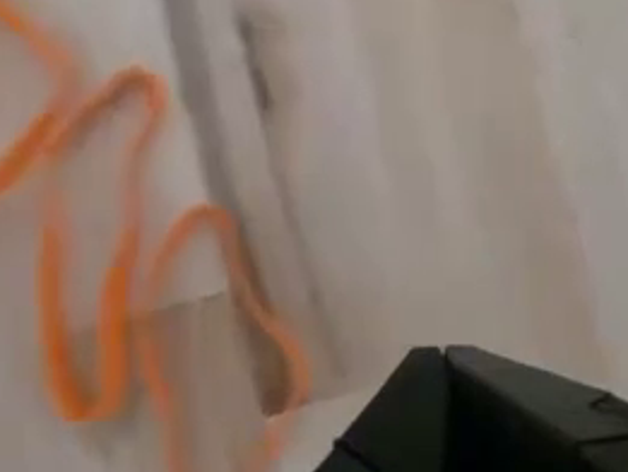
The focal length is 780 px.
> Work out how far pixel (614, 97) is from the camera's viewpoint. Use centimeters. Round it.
Approximately 20cm
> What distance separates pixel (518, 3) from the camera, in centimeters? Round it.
Approximately 20cm
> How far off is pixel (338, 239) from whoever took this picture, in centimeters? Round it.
Approximately 19cm
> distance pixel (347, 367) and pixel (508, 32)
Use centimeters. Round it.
Approximately 9cm
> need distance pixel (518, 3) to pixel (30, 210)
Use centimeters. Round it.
Approximately 13cm
